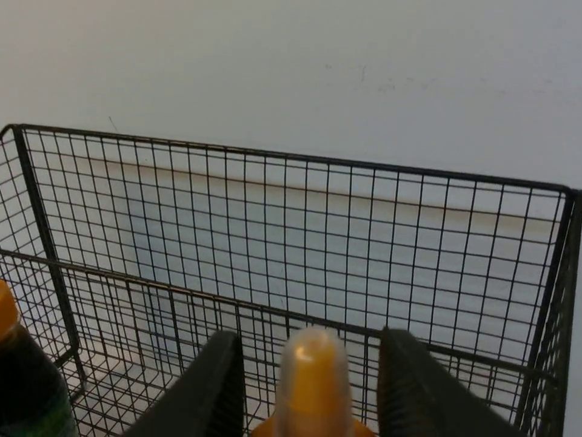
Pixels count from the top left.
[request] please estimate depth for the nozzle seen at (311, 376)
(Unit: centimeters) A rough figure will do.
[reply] 10 cm
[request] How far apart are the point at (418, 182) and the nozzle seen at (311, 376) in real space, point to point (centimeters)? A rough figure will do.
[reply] 27 cm
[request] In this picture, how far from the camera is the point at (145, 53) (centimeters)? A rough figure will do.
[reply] 39 cm
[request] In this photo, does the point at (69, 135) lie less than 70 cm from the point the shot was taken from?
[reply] yes
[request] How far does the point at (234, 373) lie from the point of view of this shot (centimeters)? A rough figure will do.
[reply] 10 cm
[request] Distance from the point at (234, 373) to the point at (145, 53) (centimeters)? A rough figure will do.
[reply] 33 cm
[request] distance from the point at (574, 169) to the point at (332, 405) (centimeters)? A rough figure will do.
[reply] 27 cm
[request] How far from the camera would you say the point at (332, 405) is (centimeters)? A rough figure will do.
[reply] 10 cm
